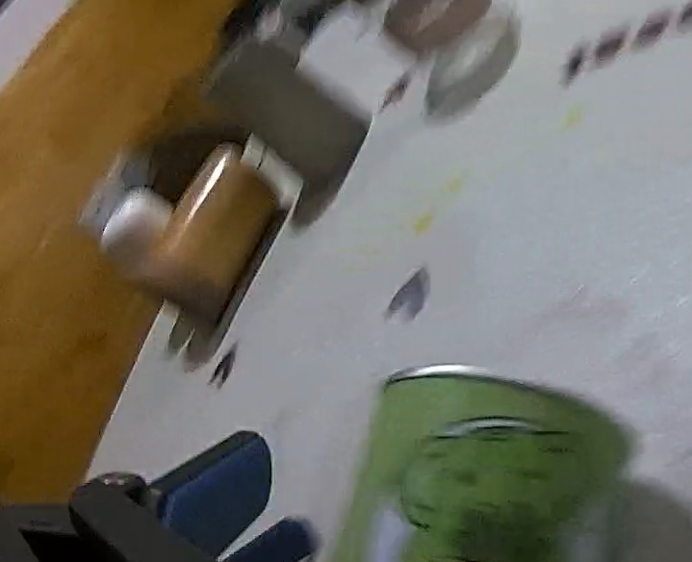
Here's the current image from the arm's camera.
Seen from the camera, point 192,258 lies at a depth of 521 millimeters.
The distance between the lens and point 166,140 is 1157 millimeters.
Looking through the camera, point 408,76 is about 525 millimeters away.
The estimated depth of point 66,28 from the camera is 1292 millimeters.
The difference in camera distance, point 204,443 minus point 513,327, is 181 millimeters.
